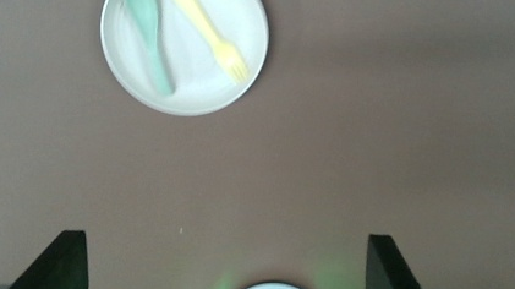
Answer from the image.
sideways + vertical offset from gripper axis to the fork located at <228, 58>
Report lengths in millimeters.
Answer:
27 mm left, then 55 mm up
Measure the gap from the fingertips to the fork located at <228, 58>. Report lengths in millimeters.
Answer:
430 mm
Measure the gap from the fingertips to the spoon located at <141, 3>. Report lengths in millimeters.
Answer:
445 mm
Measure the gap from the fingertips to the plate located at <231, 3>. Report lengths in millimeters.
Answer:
429 mm
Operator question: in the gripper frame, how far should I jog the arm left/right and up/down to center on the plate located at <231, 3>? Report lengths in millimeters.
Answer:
22 mm left, then 121 mm up
